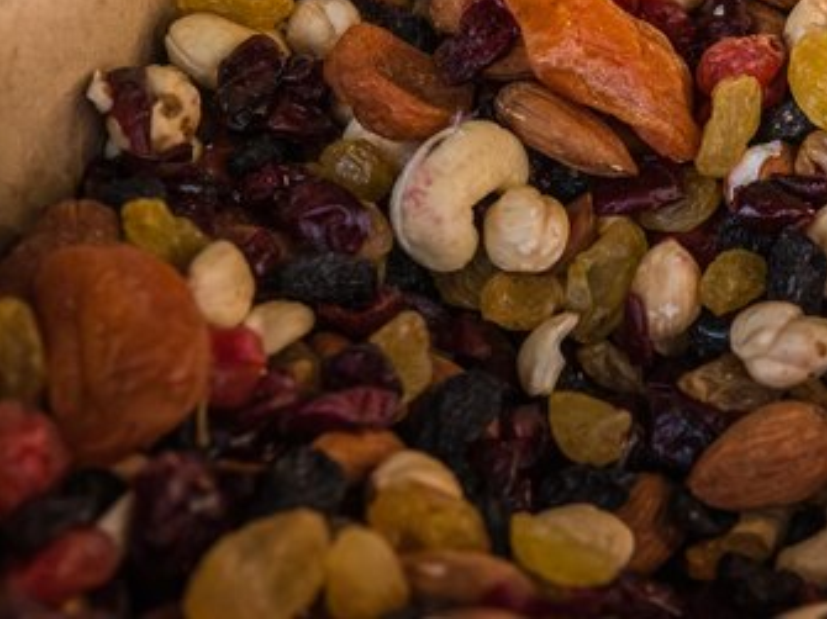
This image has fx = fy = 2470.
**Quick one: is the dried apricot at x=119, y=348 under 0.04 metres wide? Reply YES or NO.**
YES.

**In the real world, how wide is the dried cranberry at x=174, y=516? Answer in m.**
~0.012 metres.

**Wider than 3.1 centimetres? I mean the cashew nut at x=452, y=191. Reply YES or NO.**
NO.

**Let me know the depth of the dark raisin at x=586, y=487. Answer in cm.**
~34.8 centimetres.

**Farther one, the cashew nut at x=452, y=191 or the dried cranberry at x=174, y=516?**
The cashew nut.

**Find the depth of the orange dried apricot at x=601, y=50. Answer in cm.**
~37.6 centimetres.

